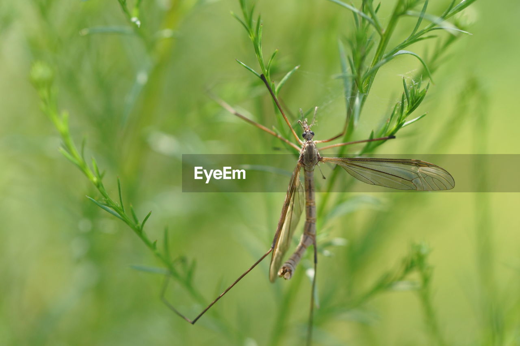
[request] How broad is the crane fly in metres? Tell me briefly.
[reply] The crane fly is approximately 0.045 m in width.
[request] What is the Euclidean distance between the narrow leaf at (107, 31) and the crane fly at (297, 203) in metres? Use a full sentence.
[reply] The straight-line distance between the narrow leaf at (107, 31) and the crane fly at (297, 203) is 0.044 m.
